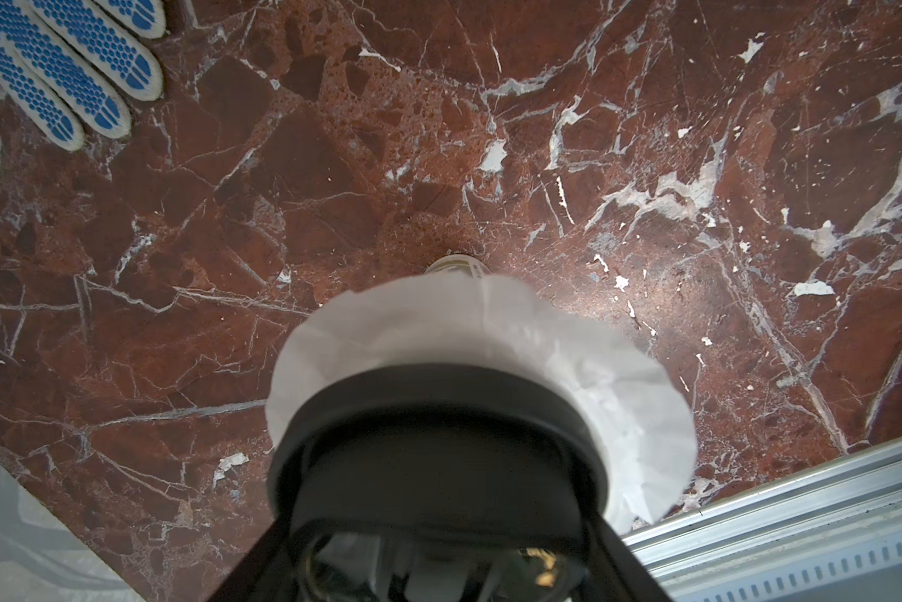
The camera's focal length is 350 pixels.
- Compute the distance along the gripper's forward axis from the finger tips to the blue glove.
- about 8.3 in
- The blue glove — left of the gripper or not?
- yes
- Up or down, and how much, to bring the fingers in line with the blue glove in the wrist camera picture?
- up: 5.3 in
